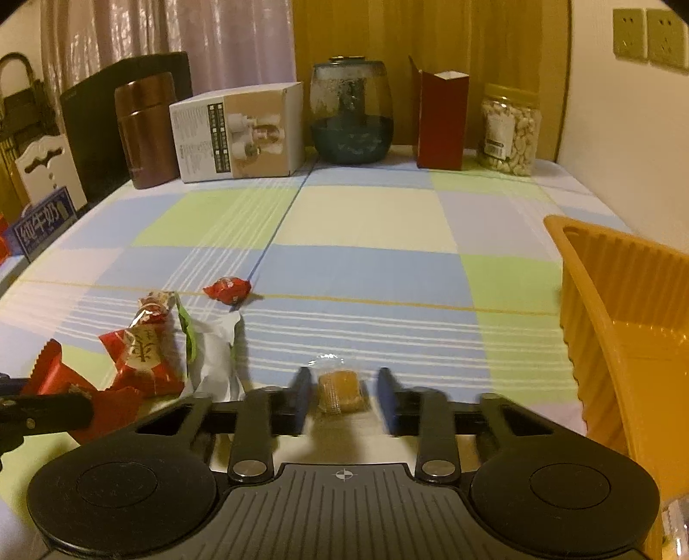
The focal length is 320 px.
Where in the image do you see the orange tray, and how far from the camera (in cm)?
[603,310], 11.0 cm

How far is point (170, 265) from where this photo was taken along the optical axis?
272 millimetres

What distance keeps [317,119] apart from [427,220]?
236 mm

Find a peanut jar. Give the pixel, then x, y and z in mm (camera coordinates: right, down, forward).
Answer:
[508, 128], at (240, -246, 375)

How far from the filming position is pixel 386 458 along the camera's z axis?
0.451 ft

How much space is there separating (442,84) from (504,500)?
0.446m

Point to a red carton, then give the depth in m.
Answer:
(441,121), 0.376 m

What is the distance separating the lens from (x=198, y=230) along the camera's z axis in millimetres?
323

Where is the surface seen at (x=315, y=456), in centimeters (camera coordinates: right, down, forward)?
(-1.3, 7.5, 14.0)

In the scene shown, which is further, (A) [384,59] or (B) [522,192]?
(A) [384,59]

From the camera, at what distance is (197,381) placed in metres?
0.148

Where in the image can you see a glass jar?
(350, 116)

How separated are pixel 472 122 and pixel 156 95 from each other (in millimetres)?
531

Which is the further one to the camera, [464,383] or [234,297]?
[234,297]

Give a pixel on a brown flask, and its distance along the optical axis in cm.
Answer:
(144, 133), 39.9 cm

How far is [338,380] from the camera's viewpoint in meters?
0.162

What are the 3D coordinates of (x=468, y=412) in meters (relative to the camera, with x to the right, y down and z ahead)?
(0.035, 0.032, 0.081)

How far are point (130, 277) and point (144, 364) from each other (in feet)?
0.487

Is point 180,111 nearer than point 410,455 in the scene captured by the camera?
No

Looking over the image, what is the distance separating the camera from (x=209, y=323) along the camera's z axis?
0.698 ft

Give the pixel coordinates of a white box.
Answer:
(237, 133)

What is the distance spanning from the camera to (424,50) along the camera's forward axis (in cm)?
40.7

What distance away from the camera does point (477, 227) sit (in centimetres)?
29.5
